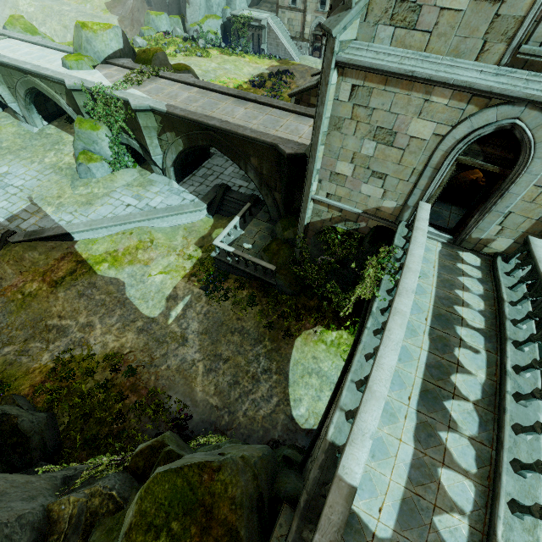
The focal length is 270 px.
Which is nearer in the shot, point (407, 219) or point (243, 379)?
point (407, 219)

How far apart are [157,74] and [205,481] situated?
69.1ft

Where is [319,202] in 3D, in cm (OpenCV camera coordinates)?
(197, -276, 1098)

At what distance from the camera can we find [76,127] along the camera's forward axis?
685 inches

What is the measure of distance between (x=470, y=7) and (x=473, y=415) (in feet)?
28.6

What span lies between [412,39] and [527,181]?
471 centimetres

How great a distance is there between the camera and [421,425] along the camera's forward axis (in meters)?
5.82

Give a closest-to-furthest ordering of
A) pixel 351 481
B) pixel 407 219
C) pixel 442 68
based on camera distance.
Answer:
pixel 351 481 → pixel 442 68 → pixel 407 219

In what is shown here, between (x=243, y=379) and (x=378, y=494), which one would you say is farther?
(x=243, y=379)

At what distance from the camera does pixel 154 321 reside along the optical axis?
1409cm

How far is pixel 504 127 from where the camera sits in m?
6.61

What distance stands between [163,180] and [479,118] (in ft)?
57.5

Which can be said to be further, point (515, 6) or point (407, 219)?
point (407, 219)

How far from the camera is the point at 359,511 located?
5219 millimetres

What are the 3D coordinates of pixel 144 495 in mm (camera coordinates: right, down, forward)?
(-2243, 3983, 4801)

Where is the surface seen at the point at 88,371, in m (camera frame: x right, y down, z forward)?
(-8.17, 4.49, 12.12)

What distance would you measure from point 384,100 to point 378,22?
1.68 meters

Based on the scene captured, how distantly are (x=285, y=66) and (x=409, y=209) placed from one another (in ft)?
118

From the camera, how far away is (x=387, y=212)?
985 cm

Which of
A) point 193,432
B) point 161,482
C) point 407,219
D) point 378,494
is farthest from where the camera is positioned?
point 193,432

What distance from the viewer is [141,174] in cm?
1923

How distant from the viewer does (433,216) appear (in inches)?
397

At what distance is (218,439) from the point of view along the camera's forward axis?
9828mm
